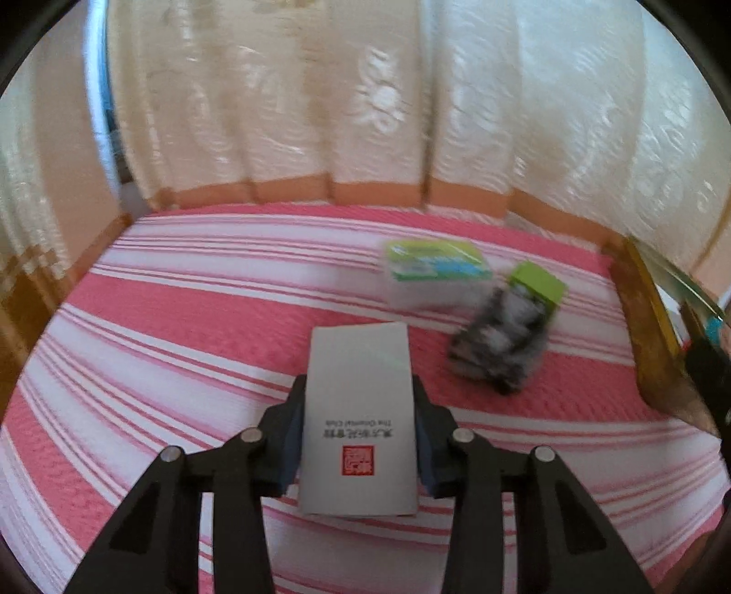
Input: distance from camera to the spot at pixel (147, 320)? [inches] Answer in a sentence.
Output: The spot at pixel (147, 320) lies at roughly 6.9 in from the camera.
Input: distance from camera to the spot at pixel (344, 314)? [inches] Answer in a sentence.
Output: The spot at pixel (344, 314) has a depth from the camera of 7.2 in.
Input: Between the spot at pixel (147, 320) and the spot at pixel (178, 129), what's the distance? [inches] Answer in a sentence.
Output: The spot at pixel (147, 320) and the spot at pixel (178, 129) sit about 8.6 in from each other.
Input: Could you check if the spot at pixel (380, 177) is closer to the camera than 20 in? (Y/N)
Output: Y
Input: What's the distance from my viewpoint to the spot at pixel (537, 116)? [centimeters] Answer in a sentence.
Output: From where the picture was taken, the spot at pixel (537, 116) is about 18.3 cm away.
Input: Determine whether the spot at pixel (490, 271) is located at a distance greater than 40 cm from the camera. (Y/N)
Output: N
